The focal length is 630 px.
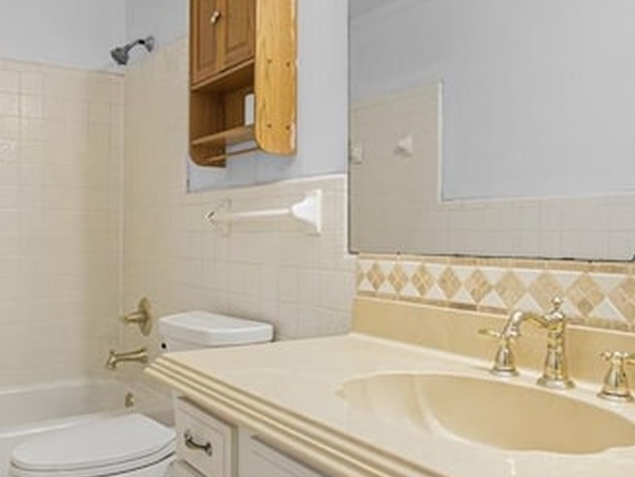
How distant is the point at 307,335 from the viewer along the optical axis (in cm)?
178

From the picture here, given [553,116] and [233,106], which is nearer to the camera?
[553,116]

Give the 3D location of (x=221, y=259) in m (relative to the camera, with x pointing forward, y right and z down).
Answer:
(2.20, -0.34, 0.07)

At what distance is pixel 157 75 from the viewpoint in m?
2.71

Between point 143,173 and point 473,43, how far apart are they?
1883 millimetres

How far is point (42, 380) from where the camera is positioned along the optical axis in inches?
113

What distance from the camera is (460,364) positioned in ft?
4.14

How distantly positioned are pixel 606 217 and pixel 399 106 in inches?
22.8

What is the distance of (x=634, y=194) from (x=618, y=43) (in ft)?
0.84

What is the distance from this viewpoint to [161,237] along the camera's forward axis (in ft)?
8.78

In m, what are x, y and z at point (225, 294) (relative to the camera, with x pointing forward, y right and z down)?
(2.17, -0.32, 0.19)

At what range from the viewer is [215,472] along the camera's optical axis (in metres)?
1.11

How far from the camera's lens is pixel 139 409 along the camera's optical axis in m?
2.49

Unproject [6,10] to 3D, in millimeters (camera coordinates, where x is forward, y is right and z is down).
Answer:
(2779, -1421, -1040)

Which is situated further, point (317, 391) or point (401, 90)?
point (401, 90)

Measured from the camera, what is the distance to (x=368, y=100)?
1.59 metres

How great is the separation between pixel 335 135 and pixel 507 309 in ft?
2.32

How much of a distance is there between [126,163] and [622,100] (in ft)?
8.05

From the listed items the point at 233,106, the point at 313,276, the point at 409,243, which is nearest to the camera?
the point at 409,243

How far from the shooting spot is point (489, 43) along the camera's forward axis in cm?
131

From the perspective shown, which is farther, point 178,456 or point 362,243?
point 362,243

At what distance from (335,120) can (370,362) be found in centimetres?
73

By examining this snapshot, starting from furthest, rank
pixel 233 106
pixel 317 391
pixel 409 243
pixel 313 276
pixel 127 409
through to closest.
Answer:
1. pixel 127 409
2. pixel 233 106
3. pixel 313 276
4. pixel 409 243
5. pixel 317 391
